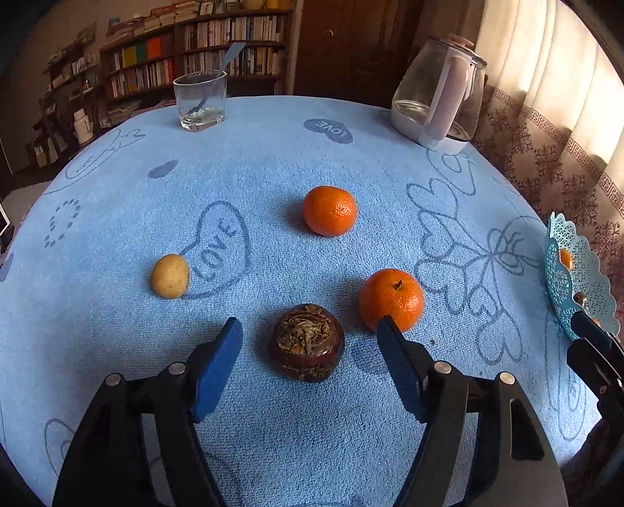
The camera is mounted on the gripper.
Q1. To move the small yellow fruit at [170, 275] toward the middle of the image, do I slide it right or left?
A1. right

Q2. If I exchange the positions of the small yellow fruit at [170, 275] and the dark brown fruit at [306, 345], which way does the dark brown fruit at [306, 345] travel in this photo, left or right?
A2. left

Q3. If one arm comes in from the left edge of the photo and another from the right, which arm is farther from the fuzzy blue cloth at [217, 196], right or left?
A3. right

Q4. Which side edge, left or right, would the fuzzy blue cloth at [217, 196] leave the frame through if it took the shortest horizontal path out?
A4. left

